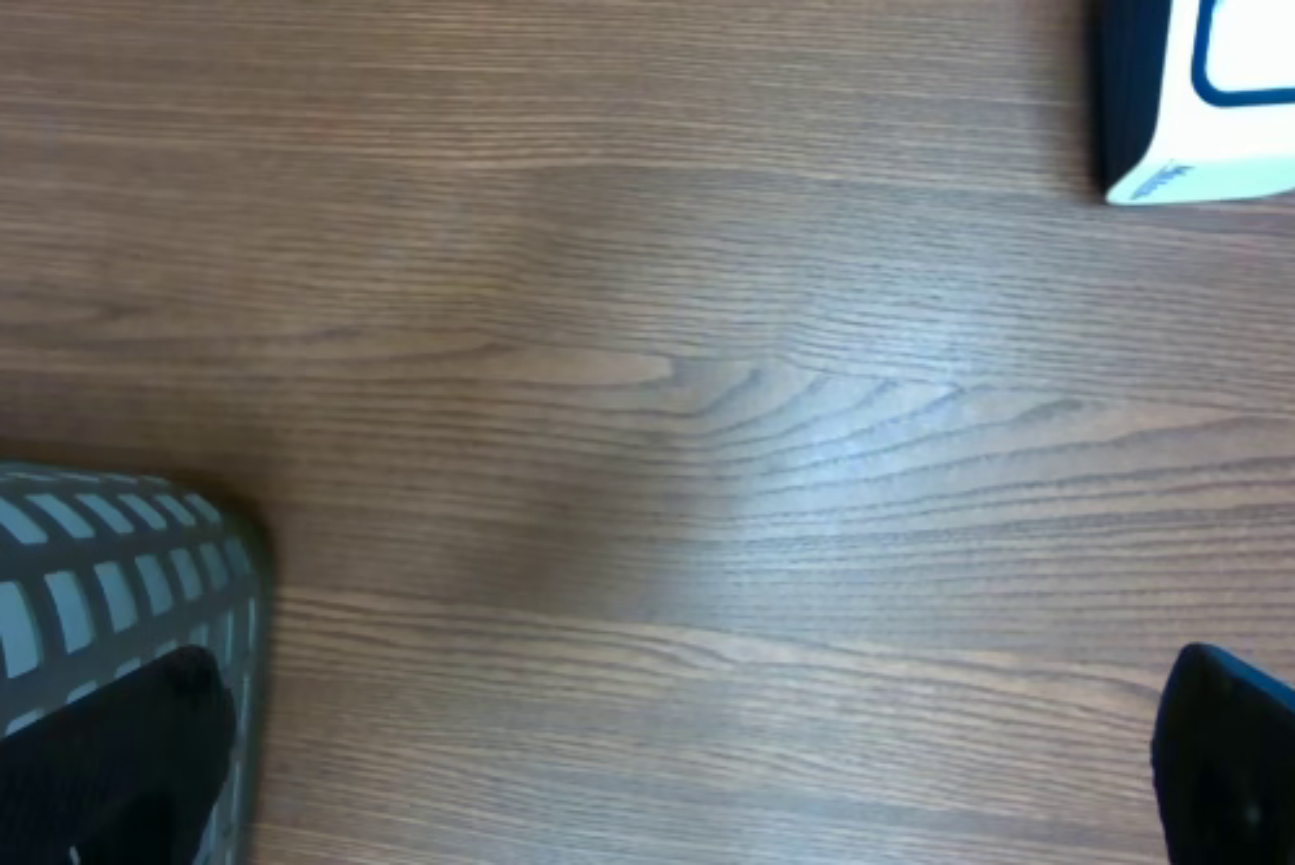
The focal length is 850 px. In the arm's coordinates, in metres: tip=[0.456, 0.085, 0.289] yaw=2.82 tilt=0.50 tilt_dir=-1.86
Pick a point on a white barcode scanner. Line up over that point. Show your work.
White barcode scanner: at (1257, 16)
Spot straight below the gripper: (648, 501)
Offset right in the picture ~ 0.224 m
Offset up in the picture ~ 0.187 m
Picture right, in the arm's axes = (cos(yaw), sin(yaw)) = (cos(2.82), sin(2.82)) = (-0.949, 0.316)
Picture up, in the arm's axes = (-sin(yaw), cos(yaw)) = (-0.316, -0.949)
Move = offset right * picture right + offset up * picture up = 0.224 * (-0.949, 0.316) + 0.187 * (-0.316, -0.949) = (-0.272, -0.107) m
Target = tip + move = (0.456, 0.085) + (-0.272, -0.107) = (0.184, -0.022) m
Distance to move = sqrt((-0.272)**2 + (-0.107)**2) = 0.292 m
Lined up already (within 0.02 m)? 0.292 >= 0.02, so no
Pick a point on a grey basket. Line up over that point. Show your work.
Grey basket: at (11, 577)
Spot straight below the gripper: (648, 501)
Offset right in the picture ~ -0.157 m
Offset up in the picture ~ -0.007 m
Picture right, in the arm's axes = (cos(yaw), sin(yaw)) = (cos(2.82), sin(2.82)) = (-0.949, 0.316)
Picture up, in the arm's axes = (-sin(yaw), cos(yaw)) = (-0.316, -0.949)
Move = offset right * picture right + offset up * picture up = -0.157 * (-0.949, 0.316) + (-0.007) * (-0.316, -0.949) = (0.151, -0.043) m
Target = tip + move = (0.456, 0.085) + (0.151, -0.043) = (0.607, 0.042) m
Distance to move = sqrt(0.151**2 + (-0.043)**2) = 0.157 m
Lined up already (within 0.02 m)? 0.157 >= 0.02, so no
